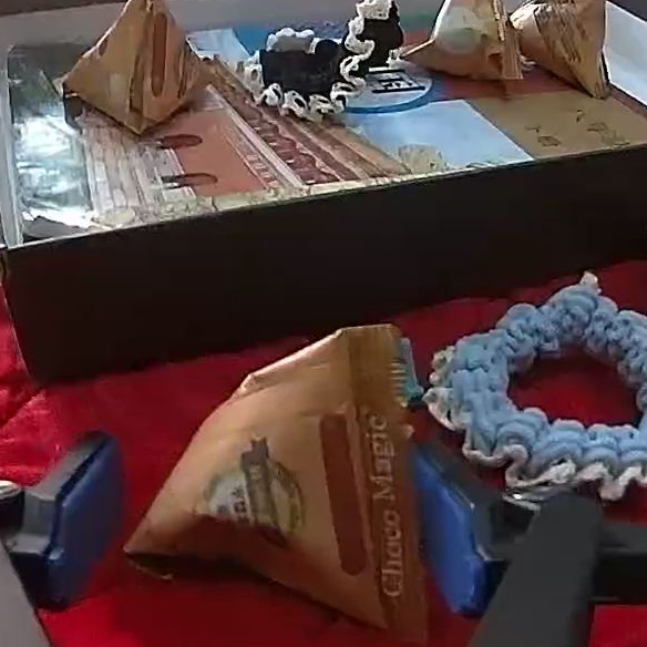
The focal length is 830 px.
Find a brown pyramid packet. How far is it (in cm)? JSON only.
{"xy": [321, 492], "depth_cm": 14.2}
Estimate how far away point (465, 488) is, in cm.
11.3
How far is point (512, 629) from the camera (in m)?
0.069
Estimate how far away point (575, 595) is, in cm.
7.5
